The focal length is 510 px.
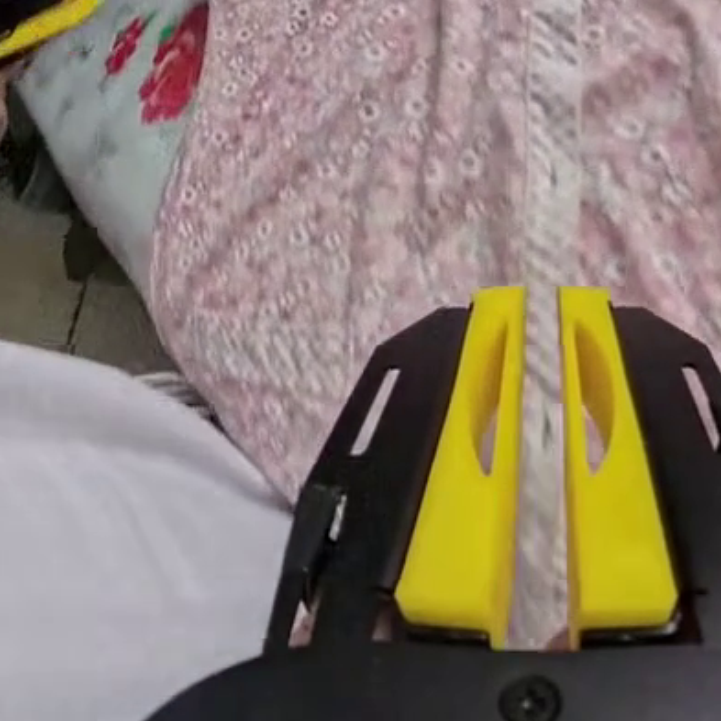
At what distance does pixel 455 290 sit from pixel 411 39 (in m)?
0.152

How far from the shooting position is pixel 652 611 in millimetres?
54

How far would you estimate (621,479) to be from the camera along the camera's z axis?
0.069m

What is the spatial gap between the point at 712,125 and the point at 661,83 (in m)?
0.032

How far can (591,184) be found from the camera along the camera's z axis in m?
0.195

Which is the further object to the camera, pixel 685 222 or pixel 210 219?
pixel 210 219

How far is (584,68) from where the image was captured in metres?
0.200

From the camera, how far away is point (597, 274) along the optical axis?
19.6 centimetres

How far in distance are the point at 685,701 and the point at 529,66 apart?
0.252 metres

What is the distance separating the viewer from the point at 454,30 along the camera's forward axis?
0.778 ft

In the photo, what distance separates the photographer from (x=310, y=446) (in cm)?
27.9

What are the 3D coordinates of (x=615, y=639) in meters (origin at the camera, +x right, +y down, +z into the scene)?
(0.030, 0.037, 0.056)

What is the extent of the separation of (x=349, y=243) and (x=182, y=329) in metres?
0.145

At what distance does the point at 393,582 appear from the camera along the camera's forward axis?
0.068 m

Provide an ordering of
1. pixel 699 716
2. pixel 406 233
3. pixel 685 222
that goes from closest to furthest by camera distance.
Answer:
pixel 699 716
pixel 685 222
pixel 406 233

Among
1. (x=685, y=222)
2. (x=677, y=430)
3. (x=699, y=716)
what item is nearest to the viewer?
(x=699, y=716)

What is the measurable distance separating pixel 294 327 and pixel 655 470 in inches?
9.02

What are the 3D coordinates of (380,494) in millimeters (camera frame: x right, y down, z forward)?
(3, 20, 78)

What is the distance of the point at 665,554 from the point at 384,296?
0.654 feet

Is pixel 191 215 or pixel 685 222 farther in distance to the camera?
pixel 191 215

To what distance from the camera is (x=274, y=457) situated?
288 millimetres

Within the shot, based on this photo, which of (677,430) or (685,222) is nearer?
(677,430)

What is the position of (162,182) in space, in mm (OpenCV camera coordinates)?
(-164, -135, 392)
